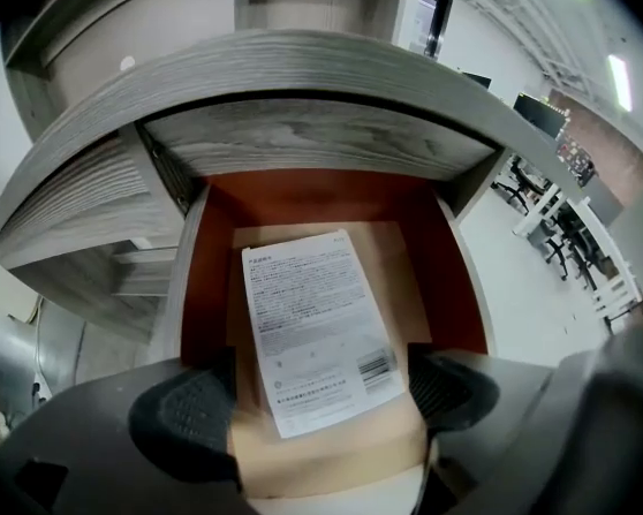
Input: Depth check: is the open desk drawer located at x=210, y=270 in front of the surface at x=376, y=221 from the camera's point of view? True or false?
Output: True
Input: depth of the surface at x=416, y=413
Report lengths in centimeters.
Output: 10.9 centimeters
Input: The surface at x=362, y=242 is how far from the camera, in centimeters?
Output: 16.2 centimeters
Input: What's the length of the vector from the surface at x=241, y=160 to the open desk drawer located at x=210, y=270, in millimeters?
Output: 75 millimeters
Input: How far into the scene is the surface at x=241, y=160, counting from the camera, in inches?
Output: 3.6 inches
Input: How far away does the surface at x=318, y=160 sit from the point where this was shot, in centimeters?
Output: 10.2 centimeters
